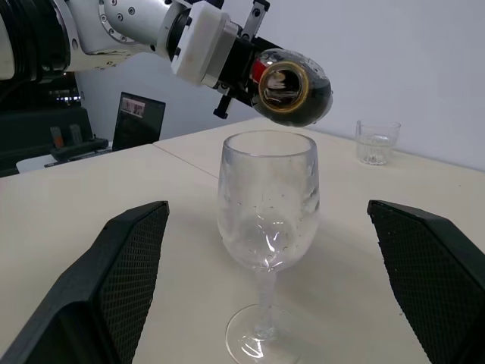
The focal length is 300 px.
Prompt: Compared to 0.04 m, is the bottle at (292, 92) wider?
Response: Yes.

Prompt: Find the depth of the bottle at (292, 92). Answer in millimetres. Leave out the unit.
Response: 203

